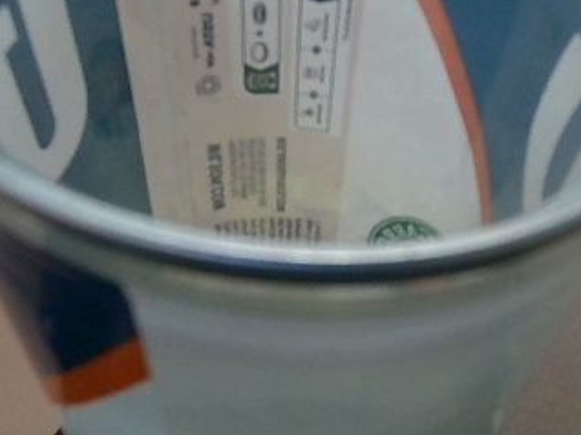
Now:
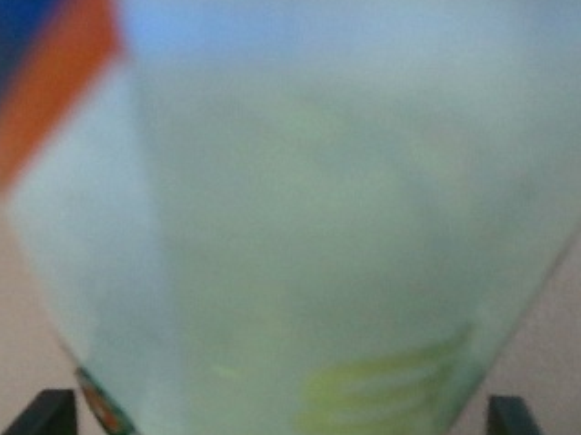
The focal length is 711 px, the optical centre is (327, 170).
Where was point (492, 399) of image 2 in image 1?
on the gripper
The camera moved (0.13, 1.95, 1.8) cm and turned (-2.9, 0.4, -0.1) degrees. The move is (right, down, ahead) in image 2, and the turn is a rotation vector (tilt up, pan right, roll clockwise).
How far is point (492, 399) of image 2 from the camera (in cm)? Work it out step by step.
In image 1: it moves with the camera, so can't triangulate
Estimated depth ≈ 14.8 cm
